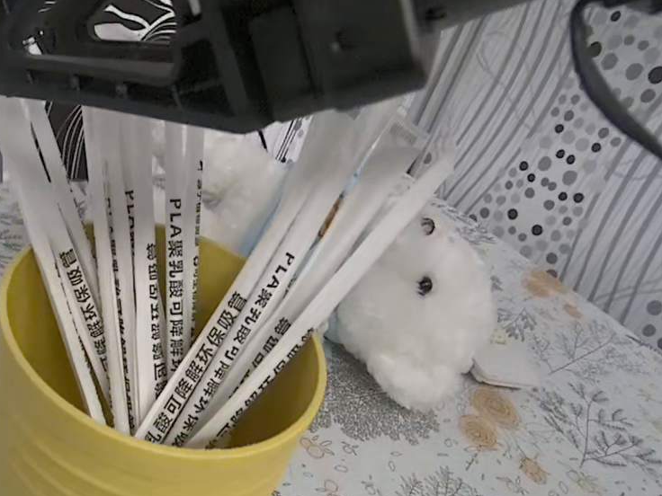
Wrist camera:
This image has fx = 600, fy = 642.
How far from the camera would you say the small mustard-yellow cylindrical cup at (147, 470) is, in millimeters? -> About 161 millimeters
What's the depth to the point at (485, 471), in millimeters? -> About 471 millimeters
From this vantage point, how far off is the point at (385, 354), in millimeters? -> About 463 millimeters
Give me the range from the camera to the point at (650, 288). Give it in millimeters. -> About 793 millimeters
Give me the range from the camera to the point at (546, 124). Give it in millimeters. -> About 842 millimeters
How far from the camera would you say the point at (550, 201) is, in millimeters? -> About 846 millimeters
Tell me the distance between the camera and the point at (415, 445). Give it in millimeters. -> About 459 millimeters
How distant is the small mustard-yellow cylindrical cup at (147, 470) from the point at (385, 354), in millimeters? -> About 313 millimeters
